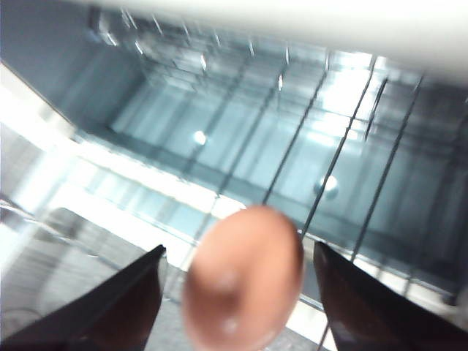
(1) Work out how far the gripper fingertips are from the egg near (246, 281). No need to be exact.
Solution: 18 millimeters
